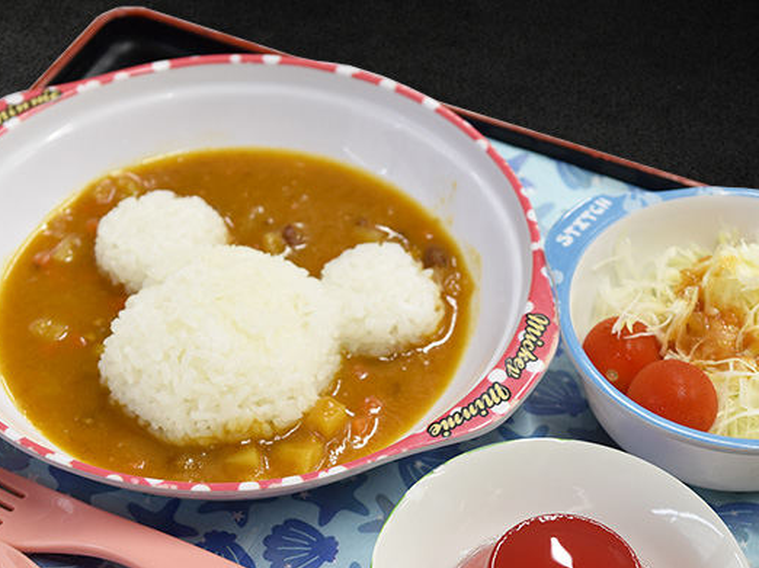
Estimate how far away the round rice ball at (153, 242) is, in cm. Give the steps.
Opposite edges: (96, 264), (208, 204)
Actual span ≈ 3.9 cm
Span in the image = √((208 − 96)² + (264 − 204)²) = 127 px
Focal length ≈ 1770 px
Depth = focal length × actual span / span in the image = 1770 × 3.9 / 127 = 54.4 cm
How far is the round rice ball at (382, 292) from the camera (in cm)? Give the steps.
Opposite edges: (363, 243), (399, 352)
Actual span ≈ 3.4 cm
Span in the image = √((399 − 363)² + (352 − 243)²) = 115 px
Depth = focal length × actual span / span in the image = 1770 × 3.4 / 115 = 52.3 cm
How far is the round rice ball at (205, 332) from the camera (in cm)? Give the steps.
Opposite edges: (103, 346), (341, 346)
Actual span ≈ 6.8 cm
Span in the image = 341 − 103 = 238 px
Depth = focal length × actual span / span in the image = 1770 × 6.8 / 238 = 50.6 cm
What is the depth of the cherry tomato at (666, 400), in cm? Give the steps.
Opposite edges: (633, 377), (717, 413)
Actual span ≈ 2.5 cm
Span in the image = √((717 − 633)² + (413 − 377)²) = 91 px
Depth = focal length × actual span / span in the image = 1770 × 2.5 / 91 = 48.6 cm
